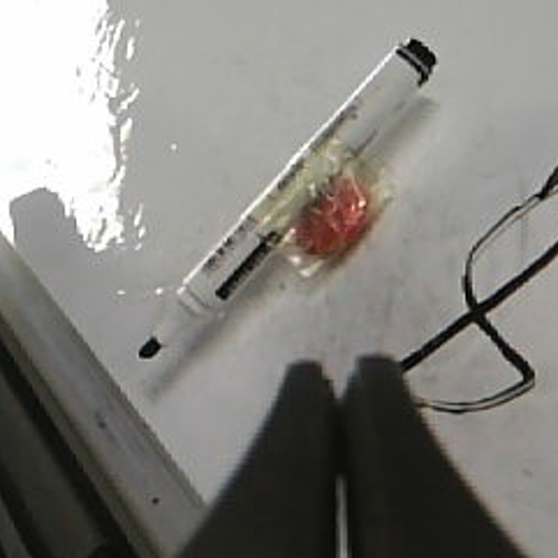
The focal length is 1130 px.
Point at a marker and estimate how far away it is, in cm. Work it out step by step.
Position in the image: (387, 89)
Endpoints: (146, 358), (426, 46)
Size in the image = √((426 − 146)² + (358 − 46)²) = 419 px
Real size ≈ 13.8 cm
Depth = focal length × real size ÷ size in the image = 1130 × 13.8 ÷ 419 = 37.2 cm
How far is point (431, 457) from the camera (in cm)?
9.0
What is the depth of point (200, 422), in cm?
36.8
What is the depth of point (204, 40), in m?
0.518
